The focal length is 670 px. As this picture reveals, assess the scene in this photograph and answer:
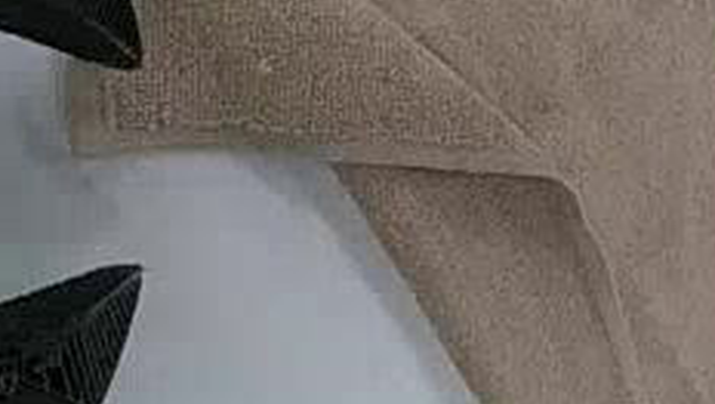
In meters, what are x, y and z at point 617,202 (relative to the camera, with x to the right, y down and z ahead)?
(0.118, 0.000, 0.298)

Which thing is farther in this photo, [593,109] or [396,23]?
[593,109]

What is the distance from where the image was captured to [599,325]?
0.300m

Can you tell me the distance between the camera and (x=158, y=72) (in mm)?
210

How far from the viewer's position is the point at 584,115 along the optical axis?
0.935ft

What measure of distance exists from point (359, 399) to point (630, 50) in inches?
7.52

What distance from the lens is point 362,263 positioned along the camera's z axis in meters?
0.248

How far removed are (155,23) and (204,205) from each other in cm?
6.0

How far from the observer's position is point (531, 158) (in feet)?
0.882

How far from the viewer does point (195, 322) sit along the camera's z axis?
223 mm

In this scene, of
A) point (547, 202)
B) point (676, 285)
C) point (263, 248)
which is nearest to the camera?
point (263, 248)

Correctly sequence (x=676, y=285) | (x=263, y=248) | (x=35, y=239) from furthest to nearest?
(x=676, y=285) > (x=263, y=248) > (x=35, y=239)

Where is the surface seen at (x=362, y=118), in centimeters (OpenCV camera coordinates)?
(0.2, -3.0, 23.6)

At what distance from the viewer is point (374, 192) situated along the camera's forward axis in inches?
9.65

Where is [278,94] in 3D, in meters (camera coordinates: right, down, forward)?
(-0.026, -0.037, 0.225)

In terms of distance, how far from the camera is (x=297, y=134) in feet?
0.754

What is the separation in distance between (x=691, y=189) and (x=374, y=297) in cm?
17.7

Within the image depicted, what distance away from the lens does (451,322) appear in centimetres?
26.4

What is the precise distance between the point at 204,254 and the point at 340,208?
0.166 ft

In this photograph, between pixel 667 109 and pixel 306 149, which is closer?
pixel 306 149

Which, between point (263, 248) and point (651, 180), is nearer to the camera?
point (263, 248)

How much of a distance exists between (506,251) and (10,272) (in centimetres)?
17.9

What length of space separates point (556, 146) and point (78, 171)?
0.606 feet
